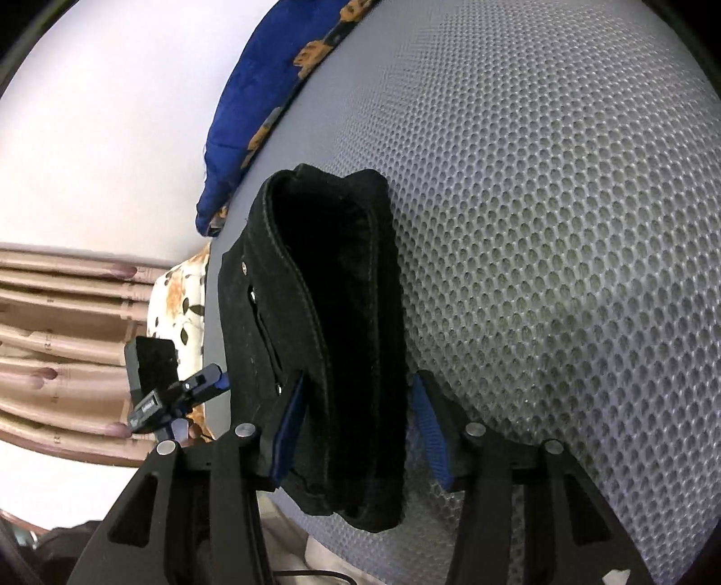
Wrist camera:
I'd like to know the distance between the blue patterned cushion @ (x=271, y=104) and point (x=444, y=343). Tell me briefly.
Straight-line distance, the blue patterned cushion @ (x=271, y=104) to point (x=444, y=343): 41.2 cm.

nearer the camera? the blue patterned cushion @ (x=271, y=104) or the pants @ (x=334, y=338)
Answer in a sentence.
From the camera's viewpoint, the closer of the blue patterned cushion @ (x=271, y=104) and the pants @ (x=334, y=338) is the pants.

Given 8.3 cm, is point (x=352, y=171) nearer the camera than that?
No.

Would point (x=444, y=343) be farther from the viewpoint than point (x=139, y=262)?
No.

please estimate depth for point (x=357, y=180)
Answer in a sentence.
Relative to the camera, point (x=357, y=180) sits at a depth of 15.5 cm.

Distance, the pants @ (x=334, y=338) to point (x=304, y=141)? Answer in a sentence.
The estimated distance from point (x=304, y=141) to the pants @ (x=334, y=338) is 25.0 cm.

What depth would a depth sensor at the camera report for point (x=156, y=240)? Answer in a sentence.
Measured from the camera, point (x=156, y=240) is 88.3 cm away.

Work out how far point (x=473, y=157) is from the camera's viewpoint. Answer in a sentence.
The photo places point (x=473, y=157) at a depth of 11.0 cm.

